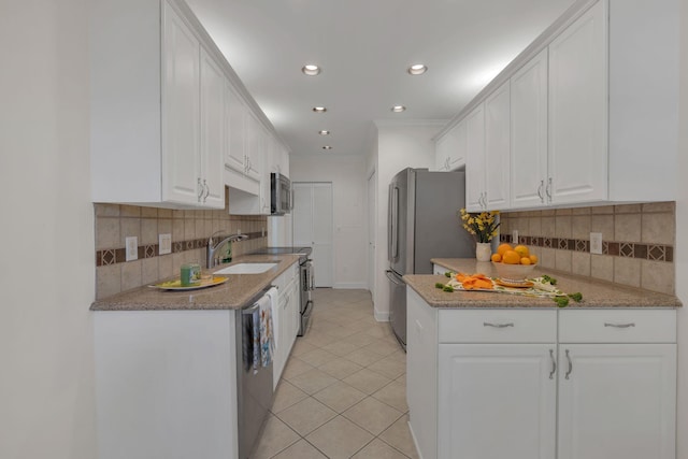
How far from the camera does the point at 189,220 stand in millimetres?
2156

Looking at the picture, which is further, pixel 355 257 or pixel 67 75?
pixel 355 257

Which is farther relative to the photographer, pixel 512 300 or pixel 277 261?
pixel 277 261

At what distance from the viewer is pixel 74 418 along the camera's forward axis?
119 cm

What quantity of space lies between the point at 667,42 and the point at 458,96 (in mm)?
1838

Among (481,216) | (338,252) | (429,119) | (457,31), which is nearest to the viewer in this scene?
(457,31)

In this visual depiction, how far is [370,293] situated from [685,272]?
14.0ft

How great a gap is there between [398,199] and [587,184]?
5.69 feet

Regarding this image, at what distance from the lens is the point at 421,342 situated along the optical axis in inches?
57.9

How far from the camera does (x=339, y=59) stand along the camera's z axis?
224 centimetres

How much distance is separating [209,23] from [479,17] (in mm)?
1638

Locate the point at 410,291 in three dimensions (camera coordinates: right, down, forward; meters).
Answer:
(0.39, 0.37, 1.76)

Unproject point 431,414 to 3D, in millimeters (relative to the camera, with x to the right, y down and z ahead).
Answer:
(384, 810, 1299)

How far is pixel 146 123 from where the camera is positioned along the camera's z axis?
51.6 inches

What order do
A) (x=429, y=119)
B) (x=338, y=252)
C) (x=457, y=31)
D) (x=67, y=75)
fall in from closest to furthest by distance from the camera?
(x=67, y=75), (x=457, y=31), (x=429, y=119), (x=338, y=252)

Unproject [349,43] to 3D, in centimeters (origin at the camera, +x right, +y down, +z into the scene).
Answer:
(4, -127, 203)

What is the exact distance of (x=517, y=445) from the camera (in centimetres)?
122

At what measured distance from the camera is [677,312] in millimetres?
1210

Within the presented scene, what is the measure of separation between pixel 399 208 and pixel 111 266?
2.34 metres

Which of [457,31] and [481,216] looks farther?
[481,216]

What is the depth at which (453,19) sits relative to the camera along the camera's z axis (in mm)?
1810

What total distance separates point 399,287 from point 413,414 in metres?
1.36

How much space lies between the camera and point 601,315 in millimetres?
1224
